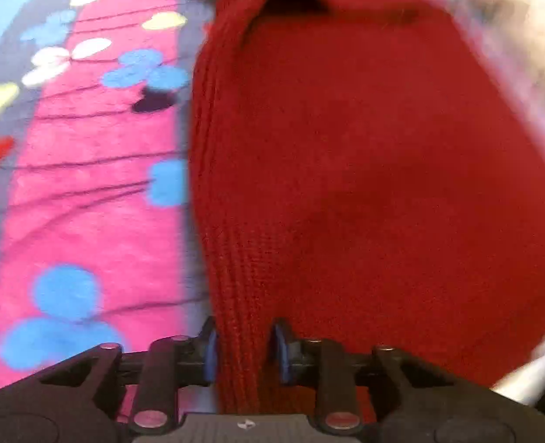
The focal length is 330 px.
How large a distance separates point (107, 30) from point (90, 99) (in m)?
0.122

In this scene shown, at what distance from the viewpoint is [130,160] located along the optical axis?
209mm

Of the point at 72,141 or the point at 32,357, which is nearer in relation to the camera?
the point at 32,357

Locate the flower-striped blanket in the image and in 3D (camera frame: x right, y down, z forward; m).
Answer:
(83, 181), at (-0.127, -0.030, 0.194)

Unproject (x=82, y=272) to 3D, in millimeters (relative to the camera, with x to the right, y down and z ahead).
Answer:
(-113, 29, 169)

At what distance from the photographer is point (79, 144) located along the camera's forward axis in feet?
0.670

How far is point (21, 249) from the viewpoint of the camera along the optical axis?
0.161m

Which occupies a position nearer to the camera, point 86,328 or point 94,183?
point 86,328

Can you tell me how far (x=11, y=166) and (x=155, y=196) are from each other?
0.122 metres

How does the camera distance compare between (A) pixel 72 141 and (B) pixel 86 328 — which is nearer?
(B) pixel 86 328

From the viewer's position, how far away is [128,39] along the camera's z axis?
0.896 ft

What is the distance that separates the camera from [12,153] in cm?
18.7

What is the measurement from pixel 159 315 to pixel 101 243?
2.31 inches

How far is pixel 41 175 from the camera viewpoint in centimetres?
18.6

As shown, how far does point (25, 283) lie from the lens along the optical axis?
0.504 feet

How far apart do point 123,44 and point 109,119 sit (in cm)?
11.2

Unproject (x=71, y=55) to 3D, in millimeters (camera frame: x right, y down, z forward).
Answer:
(-194, -171, 248)

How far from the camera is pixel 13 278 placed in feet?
0.500
